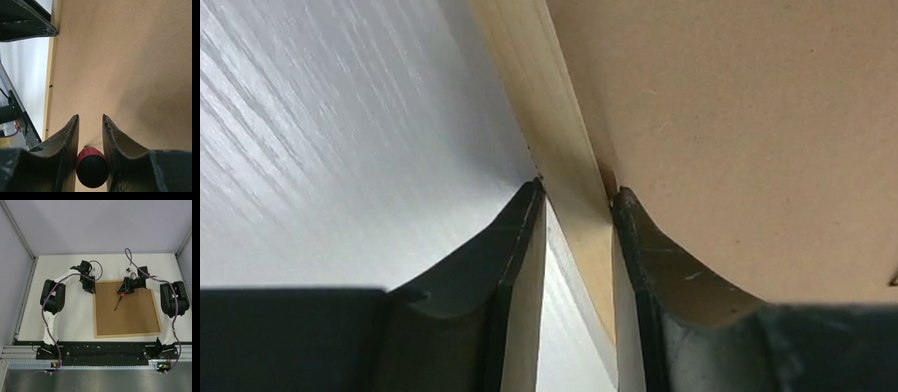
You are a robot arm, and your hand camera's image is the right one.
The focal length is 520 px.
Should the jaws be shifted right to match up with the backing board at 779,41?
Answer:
Yes.
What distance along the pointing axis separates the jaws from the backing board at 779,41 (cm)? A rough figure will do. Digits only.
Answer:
3
